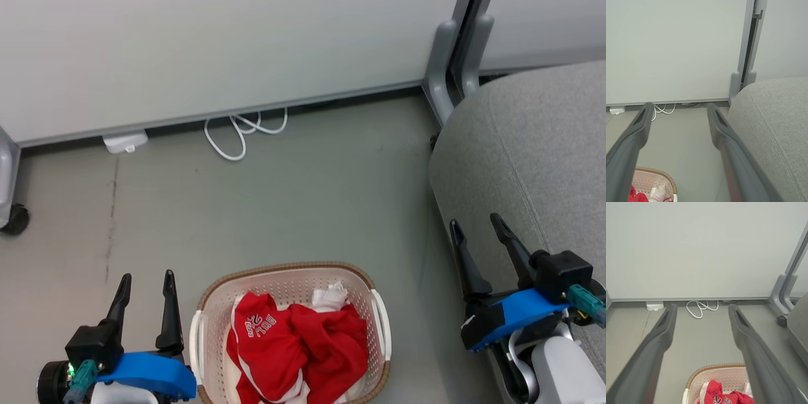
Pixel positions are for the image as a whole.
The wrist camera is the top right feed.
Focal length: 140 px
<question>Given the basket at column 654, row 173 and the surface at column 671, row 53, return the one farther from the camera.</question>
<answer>Looks like the surface at column 671, row 53.</answer>
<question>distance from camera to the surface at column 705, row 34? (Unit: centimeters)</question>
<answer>Somewhere near 58.8 cm.</answer>
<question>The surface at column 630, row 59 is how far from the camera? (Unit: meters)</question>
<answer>About 0.604 m.</answer>
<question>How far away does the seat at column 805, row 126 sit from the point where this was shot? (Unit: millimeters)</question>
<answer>About 270 mm from the camera.</answer>
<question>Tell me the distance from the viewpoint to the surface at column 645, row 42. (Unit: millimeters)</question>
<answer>It's 569 mm away.</answer>
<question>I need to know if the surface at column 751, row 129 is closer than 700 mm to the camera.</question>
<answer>yes</answer>
